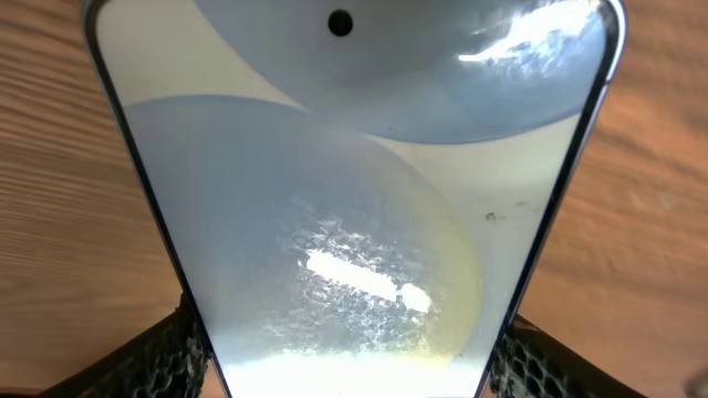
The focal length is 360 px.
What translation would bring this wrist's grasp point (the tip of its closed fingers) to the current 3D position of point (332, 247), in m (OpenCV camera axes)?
(-0.004, -0.024, -0.022)

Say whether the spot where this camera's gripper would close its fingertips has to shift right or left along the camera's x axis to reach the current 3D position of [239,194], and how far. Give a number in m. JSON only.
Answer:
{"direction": "left", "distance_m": 0.021}

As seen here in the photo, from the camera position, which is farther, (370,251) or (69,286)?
(69,286)

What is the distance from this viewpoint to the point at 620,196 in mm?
126

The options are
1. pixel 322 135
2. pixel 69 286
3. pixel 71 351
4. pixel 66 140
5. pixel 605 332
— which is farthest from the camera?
pixel 71 351

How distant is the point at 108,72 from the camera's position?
0.192 ft

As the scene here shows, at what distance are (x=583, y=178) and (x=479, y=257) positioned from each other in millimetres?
70

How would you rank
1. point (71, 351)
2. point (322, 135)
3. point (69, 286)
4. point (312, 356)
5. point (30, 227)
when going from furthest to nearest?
point (71, 351), point (69, 286), point (30, 227), point (312, 356), point (322, 135)

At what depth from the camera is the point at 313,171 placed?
0.218ft

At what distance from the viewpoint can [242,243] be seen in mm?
74

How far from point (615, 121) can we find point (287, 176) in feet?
0.319

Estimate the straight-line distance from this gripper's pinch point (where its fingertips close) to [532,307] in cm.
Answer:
13.1

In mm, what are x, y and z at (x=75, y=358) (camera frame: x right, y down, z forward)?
(-191, 109, 243)

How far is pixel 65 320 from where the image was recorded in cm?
19.9

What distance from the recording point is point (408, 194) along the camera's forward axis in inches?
2.69

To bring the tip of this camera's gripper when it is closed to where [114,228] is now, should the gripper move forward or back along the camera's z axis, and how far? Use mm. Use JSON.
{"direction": "forward", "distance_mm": 45}

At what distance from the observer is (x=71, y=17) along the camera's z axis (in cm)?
8.3

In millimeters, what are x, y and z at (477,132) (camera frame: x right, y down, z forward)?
(21, -12, 63)

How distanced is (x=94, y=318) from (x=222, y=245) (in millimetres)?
182

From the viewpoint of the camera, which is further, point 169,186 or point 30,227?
point 30,227

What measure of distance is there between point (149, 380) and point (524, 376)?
0.078 m

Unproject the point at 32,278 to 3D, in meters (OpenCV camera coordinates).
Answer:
(-0.152, 0.037, 0.167)

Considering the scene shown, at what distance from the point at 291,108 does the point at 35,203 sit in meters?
0.128

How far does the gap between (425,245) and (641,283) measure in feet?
0.513

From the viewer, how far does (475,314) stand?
0.271ft

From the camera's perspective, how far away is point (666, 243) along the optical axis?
14.5 centimetres

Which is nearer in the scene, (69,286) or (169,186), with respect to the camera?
(169,186)
